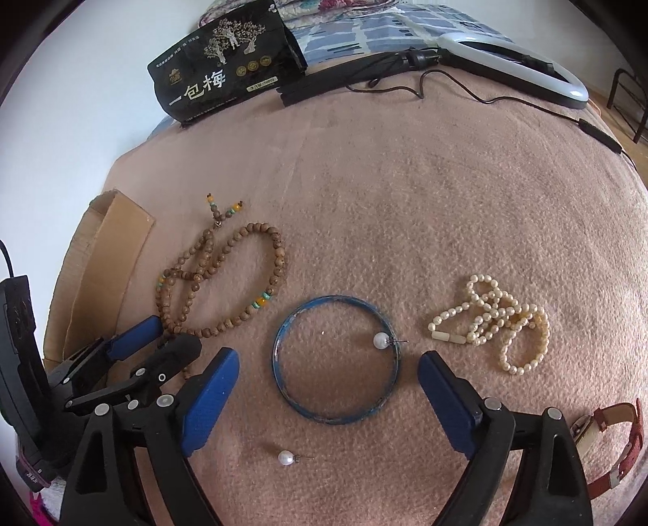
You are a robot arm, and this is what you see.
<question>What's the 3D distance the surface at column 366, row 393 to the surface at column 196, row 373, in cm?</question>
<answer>11.5cm.</answer>
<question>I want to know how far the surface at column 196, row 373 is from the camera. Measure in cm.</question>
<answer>14.8cm.</answer>
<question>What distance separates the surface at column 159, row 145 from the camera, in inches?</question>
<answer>13.4in.</answer>
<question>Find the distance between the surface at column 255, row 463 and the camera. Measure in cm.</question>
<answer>11.6cm.</answer>
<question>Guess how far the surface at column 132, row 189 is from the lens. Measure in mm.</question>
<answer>311mm.</answer>
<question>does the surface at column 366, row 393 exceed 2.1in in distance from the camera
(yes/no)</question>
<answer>Yes.</answer>
